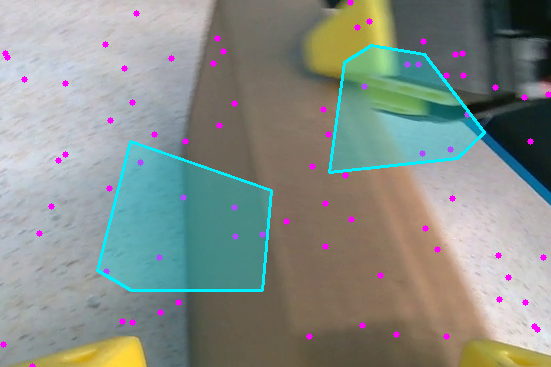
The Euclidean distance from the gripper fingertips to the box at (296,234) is 0.047m.
